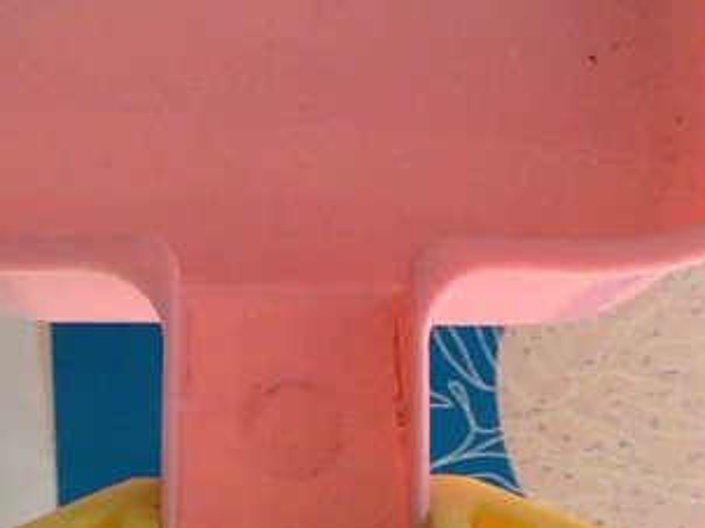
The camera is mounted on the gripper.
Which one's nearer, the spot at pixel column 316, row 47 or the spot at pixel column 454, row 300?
spot at pixel column 454, row 300
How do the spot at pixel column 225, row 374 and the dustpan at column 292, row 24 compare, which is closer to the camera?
spot at pixel column 225, row 374
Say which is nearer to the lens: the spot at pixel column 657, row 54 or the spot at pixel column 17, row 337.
spot at pixel column 657, row 54
